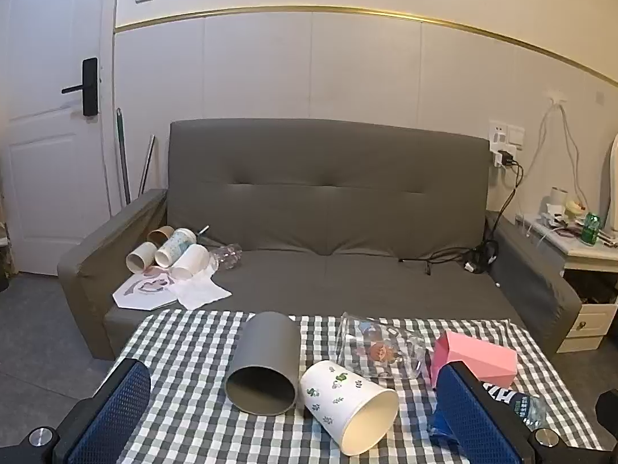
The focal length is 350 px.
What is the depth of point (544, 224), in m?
1.109
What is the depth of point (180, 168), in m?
1.197
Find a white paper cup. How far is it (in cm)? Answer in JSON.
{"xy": [338, 411], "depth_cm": 28.2}
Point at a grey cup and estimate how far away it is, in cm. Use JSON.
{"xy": [263, 355], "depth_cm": 32.8}
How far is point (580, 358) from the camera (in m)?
1.069
